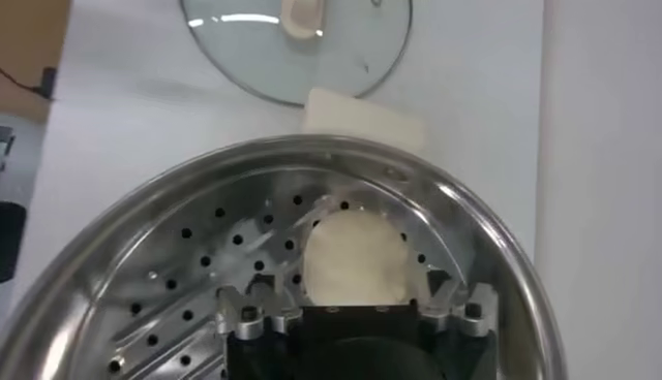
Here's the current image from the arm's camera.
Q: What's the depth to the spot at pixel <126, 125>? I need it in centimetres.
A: Estimated at 35.9 cm.
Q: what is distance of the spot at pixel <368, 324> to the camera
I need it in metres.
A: Looks like 0.152 m.
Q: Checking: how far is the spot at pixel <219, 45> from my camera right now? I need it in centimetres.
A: Close to 38.5 cm.
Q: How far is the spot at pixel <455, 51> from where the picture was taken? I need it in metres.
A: Somewhere near 0.457 m.
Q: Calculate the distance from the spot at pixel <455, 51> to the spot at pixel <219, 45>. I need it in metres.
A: It comes to 0.304 m.
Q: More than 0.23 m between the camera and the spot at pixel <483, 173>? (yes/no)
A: yes
